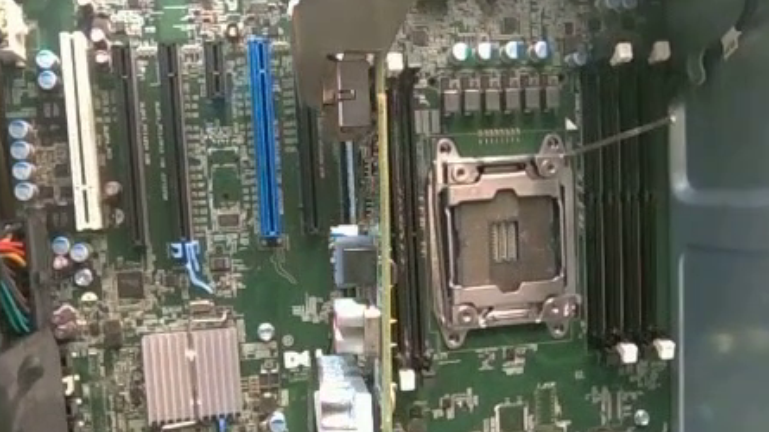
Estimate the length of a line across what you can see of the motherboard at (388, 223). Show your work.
Physical size ~ 31.0 cm
Edge pixels: (33, 257), (664, 197)
Size in the image = sqrt((664 - 33)**2 + (257 - 197)**2) = 634 px
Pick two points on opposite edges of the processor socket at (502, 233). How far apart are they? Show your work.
Physical size ~ 8.3 cm
Edge pixels: (500, 157), (505, 325)
Size in the image = sqrt((505 - 500)**2 + (325 - 157)**2) = 168 px
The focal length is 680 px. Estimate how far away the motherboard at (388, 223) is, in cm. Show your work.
Distance = focal length * physical size / size in the image = 680 * 31.0 / 634 = 33.2 cm
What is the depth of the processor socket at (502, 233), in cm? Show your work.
Distance = focal length * physical size / size in the image = 680 * 8.3 / 168 = 33.6 cm
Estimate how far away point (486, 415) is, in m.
0.348
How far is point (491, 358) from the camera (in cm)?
34.5
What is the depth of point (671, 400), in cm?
36.1
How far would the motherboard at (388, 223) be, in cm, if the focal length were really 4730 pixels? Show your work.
Distance = focal length * physical size / size in the image = 4730 * 31.0 / 634 = 231.3 cm
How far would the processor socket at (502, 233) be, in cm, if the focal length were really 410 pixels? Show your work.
Distance = focal length * physical size / size in the image = 410 * 8.3 / 168 = 20.3 cm
